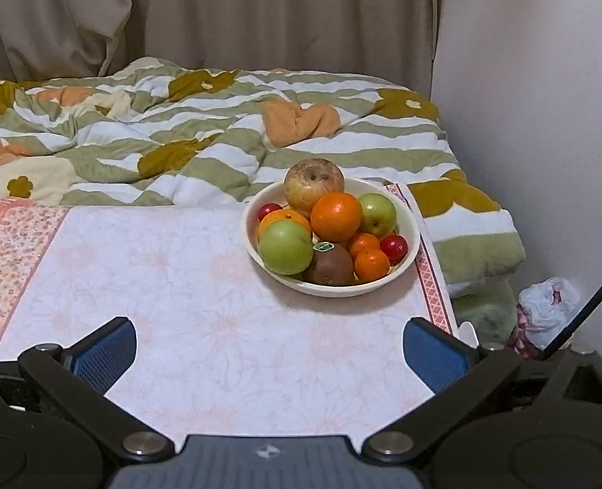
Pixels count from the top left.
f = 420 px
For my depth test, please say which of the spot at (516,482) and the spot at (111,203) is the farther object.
the spot at (111,203)

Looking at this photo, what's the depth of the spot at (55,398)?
0.067 m

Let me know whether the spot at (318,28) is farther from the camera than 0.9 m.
yes

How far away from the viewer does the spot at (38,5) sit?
1.115 m

